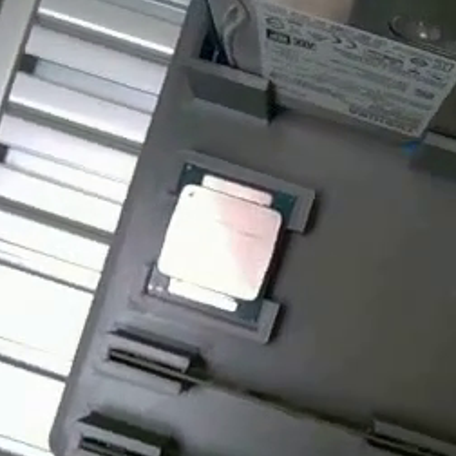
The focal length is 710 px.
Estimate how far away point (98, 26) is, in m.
0.31
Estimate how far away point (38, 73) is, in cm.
30.9
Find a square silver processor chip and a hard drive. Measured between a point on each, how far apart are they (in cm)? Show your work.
Square silver processor chip: pixel (219, 243), depth ≈ 28.2 cm
Hard drive: pixel (404, 8), depth ≈ 17.8 cm
Offset across the image ≈ 7.3 cm
Depth offset = 28.2 − 17.8 = 10.4 cm
Straight-line distance = √(offset across the image² + depth offset²) = √(7.3² + 10.4²) = 12.7 cm
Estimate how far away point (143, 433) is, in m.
0.29
